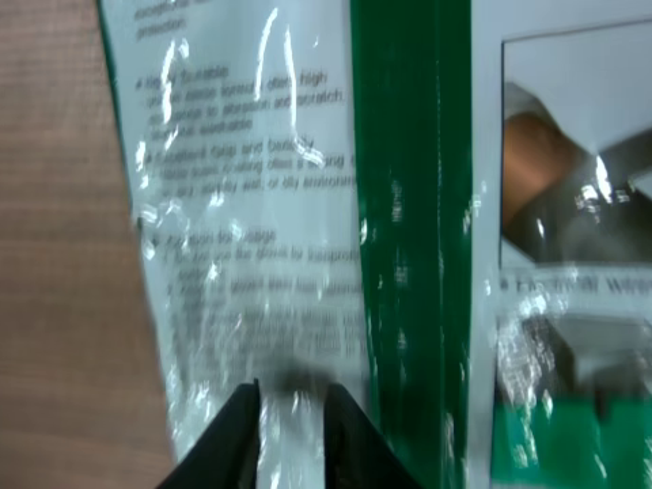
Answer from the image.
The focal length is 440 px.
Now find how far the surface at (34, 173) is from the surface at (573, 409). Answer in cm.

Roughly 14.5 centimetres.

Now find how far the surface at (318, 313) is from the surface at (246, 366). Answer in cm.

Roughly 2.5 centimetres.

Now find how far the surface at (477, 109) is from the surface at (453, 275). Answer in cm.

Roughly 3.5 centimetres.

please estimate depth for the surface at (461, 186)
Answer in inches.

Looks like 3.8 inches.

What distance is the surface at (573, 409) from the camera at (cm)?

Estimated at 10.1 centimetres.

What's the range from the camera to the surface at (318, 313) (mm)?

About 108 millimetres from the camera.

